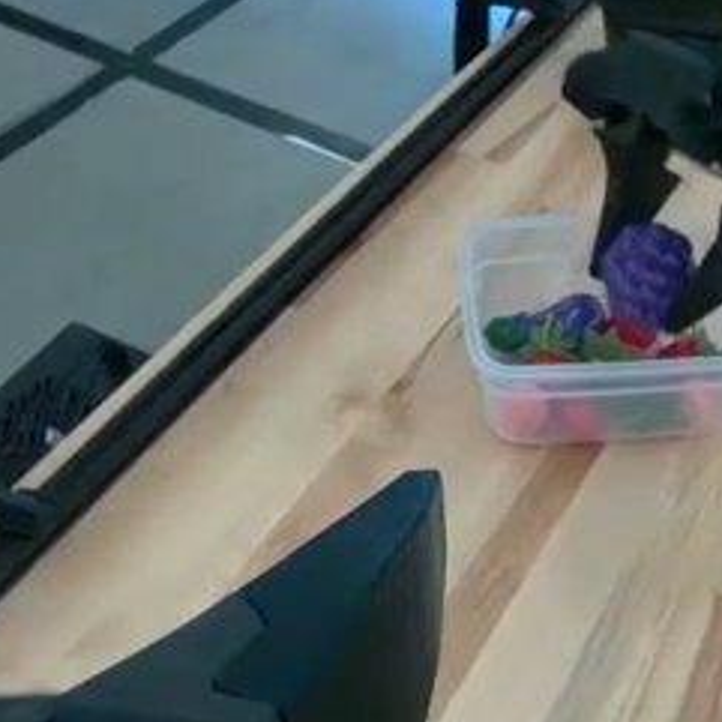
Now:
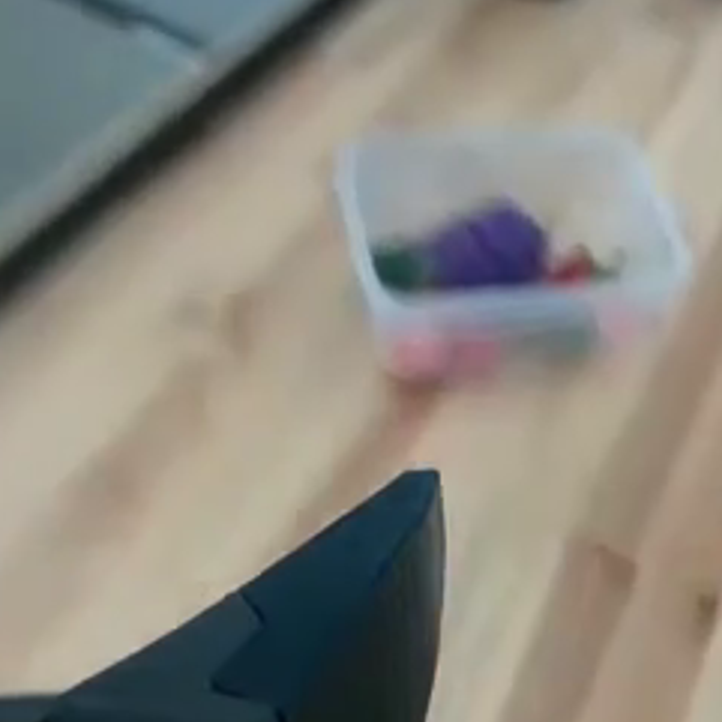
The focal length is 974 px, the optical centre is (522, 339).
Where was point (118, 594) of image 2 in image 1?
hidden
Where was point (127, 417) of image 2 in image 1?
[303, 491]
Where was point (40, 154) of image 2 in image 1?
[204, 257]
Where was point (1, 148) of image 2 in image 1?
[170, 254]
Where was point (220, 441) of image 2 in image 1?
hidden
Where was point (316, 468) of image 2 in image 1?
[472, 535]
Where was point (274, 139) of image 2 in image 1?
[422, 234]
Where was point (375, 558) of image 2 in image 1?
on the gripper
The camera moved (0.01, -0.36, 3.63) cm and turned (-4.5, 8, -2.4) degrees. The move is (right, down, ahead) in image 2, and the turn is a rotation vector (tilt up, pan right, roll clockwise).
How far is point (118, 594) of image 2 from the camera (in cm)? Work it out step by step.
Match in image 1: hidden, so can't triangulate
Estimated depth ≈ 43.2 cm
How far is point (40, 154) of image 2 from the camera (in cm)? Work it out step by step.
Match in image 1: (204, 257)
Lens distortion: small
Corrected for the turn = (204, 257) rotated by (4.5, -8, 2.4) degrees = (47, 155)
Shift in x = 47 - 40 = 7 px, too small to triangulate
Estimated depth ≈ 170.3 cm
